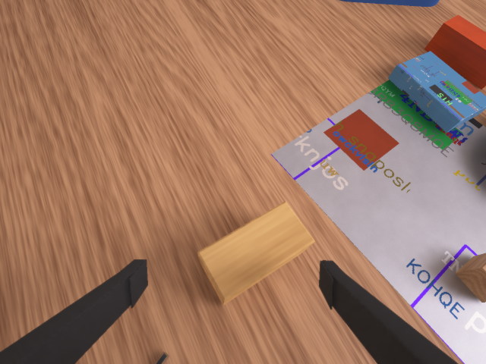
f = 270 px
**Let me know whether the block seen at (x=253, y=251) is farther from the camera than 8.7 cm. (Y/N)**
Y.

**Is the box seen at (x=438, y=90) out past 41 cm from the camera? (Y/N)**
N.

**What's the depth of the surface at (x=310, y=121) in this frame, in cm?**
29.4 cm.

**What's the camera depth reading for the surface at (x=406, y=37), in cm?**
37.7 cm.

